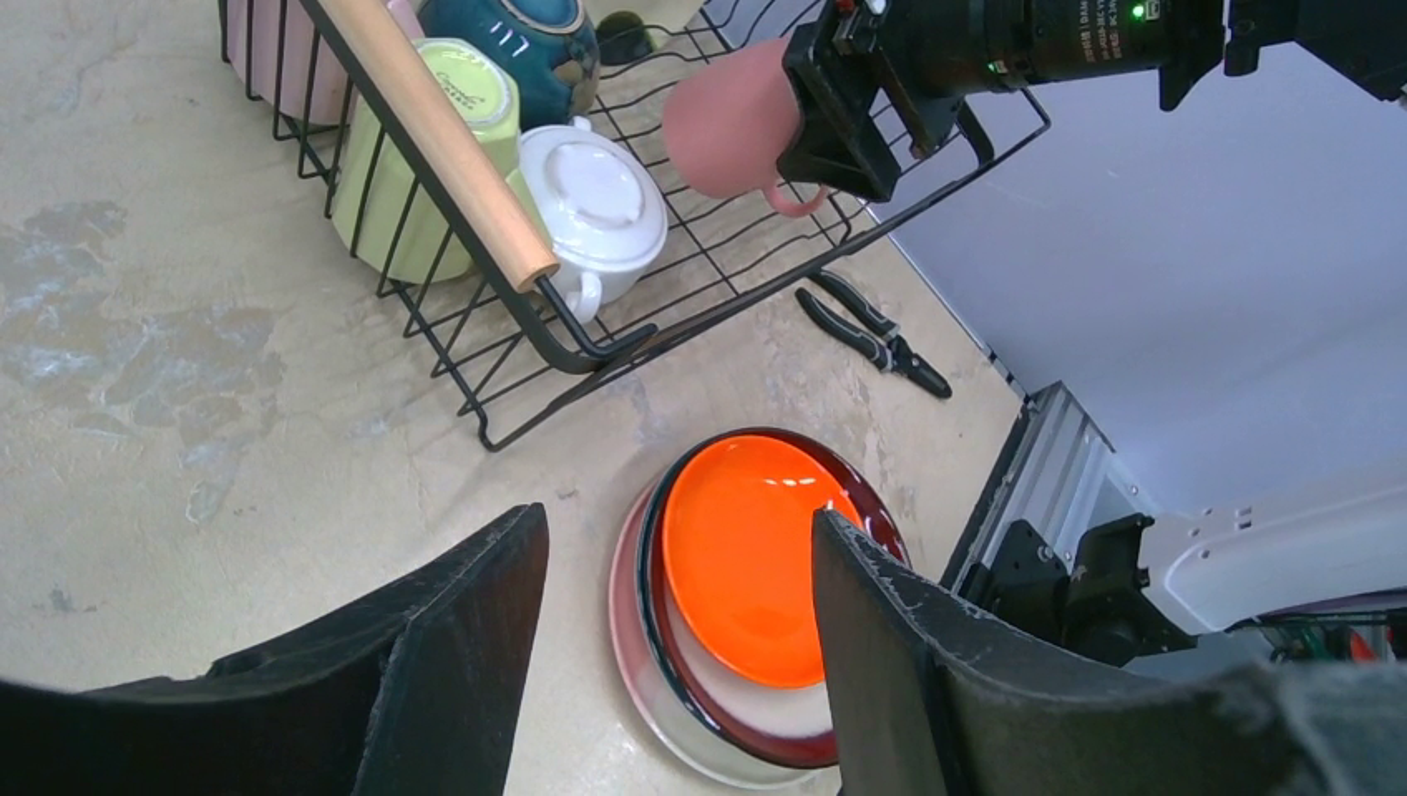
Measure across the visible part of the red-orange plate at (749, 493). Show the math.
Actual size ≈ 14.5 cm
Edges: (727, 665), (780, 439)
Size in pixels = √((780 - 727)² + (665 - 439)²) = 232 px
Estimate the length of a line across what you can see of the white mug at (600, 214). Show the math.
Actual size ≈ 11.4 cm
Edges: (573, 121), (623, 294)
Size in pixels = √((623 - 573)² + (294 - 121)²) = 180 px
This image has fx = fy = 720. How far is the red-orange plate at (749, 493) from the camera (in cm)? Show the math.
Depth = focal length × actual size / size in pixels = 720 × 14.5 / 232 = 45.0 cm
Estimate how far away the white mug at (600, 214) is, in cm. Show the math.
Depth = focal length × actual size / size in pixels = 720 × 11.4 / 180 = 45.6 cm
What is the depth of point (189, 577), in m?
0.32
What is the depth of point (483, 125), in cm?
32.7
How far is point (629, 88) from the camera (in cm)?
58.4
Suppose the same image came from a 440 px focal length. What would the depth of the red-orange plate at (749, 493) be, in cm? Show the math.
Depth = focal length × actual size / size in pixels = 440 × 14.5 / 232 = 27.5 cm
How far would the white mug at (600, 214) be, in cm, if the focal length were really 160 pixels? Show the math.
Depth = focal length × actual size / size in pixels = 160 × 11.4 / 180 = 10.1 cm
